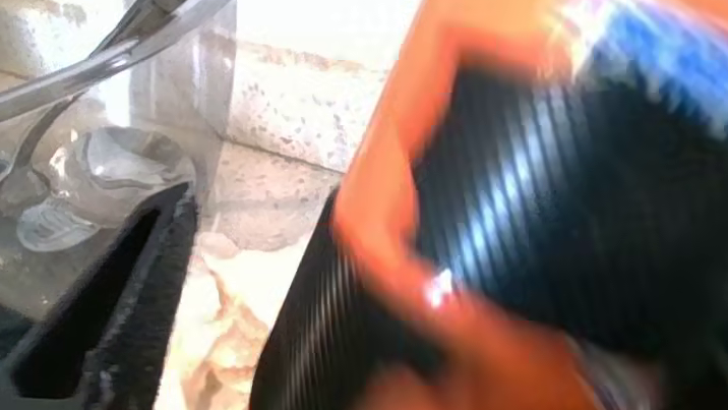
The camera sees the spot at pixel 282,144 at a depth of 0.263m.
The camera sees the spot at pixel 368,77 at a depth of 0.251m.
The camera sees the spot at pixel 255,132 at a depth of 0.262m.
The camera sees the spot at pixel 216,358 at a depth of 0.195m.
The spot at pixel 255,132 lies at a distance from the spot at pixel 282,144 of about 0.012m.
